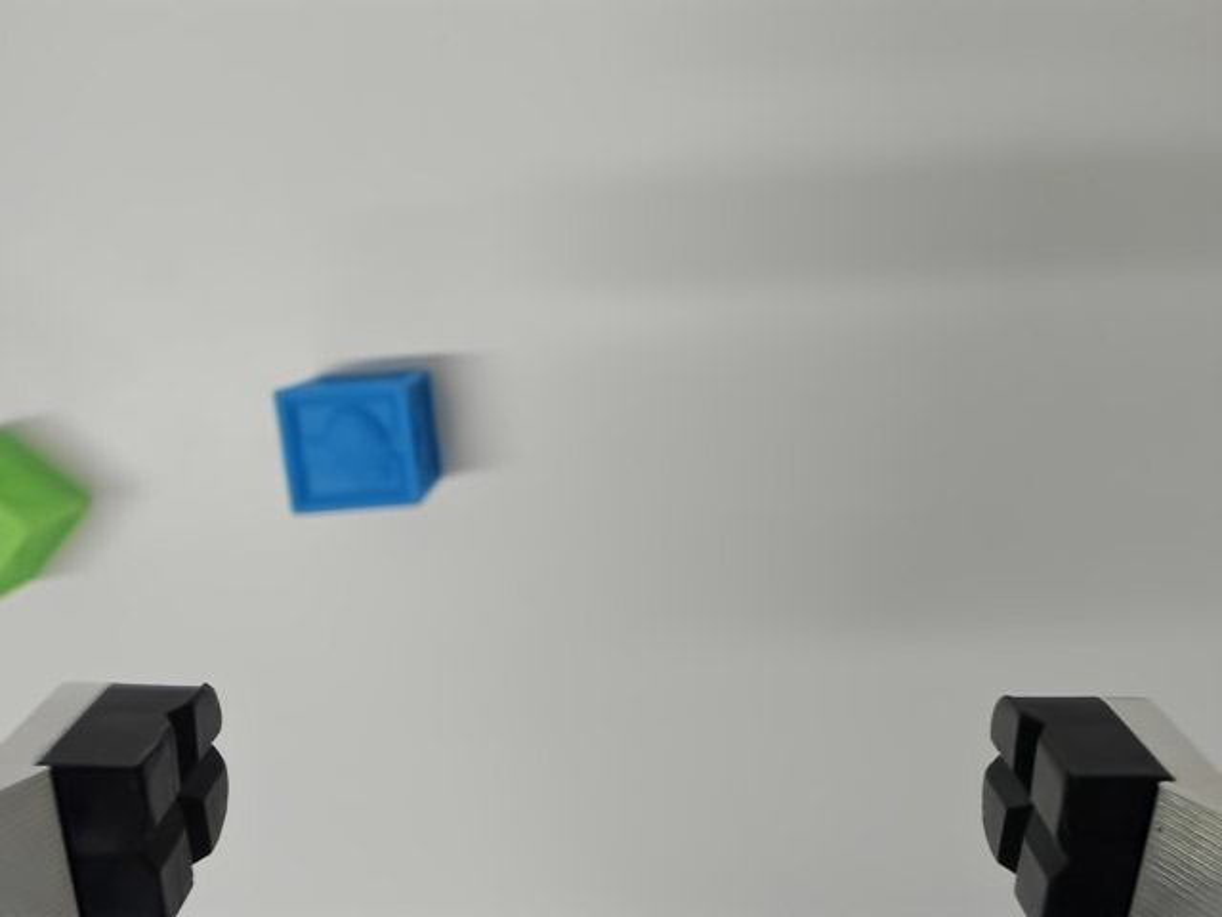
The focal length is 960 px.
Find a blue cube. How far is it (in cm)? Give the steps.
Pixel: (358, 436)
Edges: (282, 449), (435, 432)
Apparent size = √((435 − 282)² + (449 − 432)²) = 154 px
Physical size ≈ 6.6 cm
Depth = focal length × physical size ÷ apparent size = 960 × 6.6 ÷ 154 = 41.1 cm
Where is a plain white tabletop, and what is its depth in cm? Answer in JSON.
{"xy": [802, 383], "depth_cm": 45.2}
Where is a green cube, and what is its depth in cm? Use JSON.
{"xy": [33, 507], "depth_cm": 42.2}
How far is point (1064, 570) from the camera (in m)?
0.47
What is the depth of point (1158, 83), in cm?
42.8
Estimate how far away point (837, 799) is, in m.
0.49
